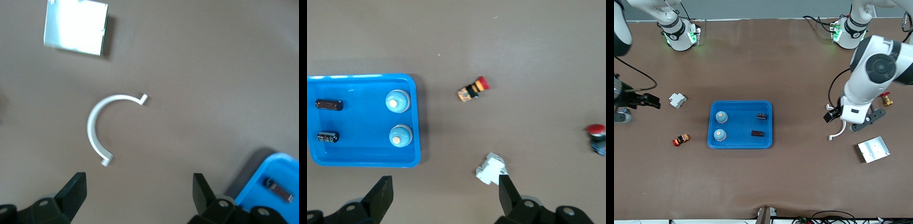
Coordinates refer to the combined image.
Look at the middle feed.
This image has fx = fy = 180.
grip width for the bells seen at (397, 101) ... 2.4 inches
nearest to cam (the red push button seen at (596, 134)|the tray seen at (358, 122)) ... The red push button
